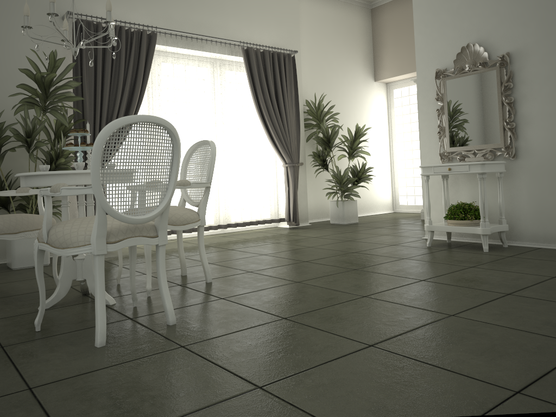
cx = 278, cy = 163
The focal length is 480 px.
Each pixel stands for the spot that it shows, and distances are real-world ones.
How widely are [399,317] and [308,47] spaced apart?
6.29 metres

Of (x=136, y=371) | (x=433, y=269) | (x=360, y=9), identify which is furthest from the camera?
(x=360, y=9)

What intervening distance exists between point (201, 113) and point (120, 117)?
1.18 metres

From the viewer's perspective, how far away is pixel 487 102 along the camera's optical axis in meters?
4.70

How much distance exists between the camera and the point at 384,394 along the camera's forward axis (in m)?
1.58

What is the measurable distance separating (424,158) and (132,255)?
11.7 feet

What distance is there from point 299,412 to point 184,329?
1.04 m

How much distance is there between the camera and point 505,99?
4582 millimetres

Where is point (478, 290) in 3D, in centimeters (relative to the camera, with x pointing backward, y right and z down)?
(-291, 121, 77)

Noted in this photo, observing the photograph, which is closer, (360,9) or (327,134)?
(327,134)

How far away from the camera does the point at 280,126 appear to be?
686cm

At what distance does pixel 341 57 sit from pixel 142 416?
772 cm

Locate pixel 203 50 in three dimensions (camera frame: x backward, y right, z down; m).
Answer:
(-6.47, -1.01, -1.52)

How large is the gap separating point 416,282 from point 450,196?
7.07 ft

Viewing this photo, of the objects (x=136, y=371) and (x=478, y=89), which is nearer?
(x=136, y=371)

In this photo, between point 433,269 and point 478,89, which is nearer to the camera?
point 433,269

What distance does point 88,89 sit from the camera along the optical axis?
5289 mm

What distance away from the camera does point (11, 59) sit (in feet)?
16.5

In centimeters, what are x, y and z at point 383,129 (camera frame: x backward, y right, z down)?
(-918, 201, -65)

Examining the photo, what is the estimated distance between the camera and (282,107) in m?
6.93

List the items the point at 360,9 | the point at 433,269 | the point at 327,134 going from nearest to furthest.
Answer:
the point at 433,269, the point at 327,134, the point at 360,9

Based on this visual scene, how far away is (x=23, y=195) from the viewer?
3.48 m

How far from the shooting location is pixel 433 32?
5.24m
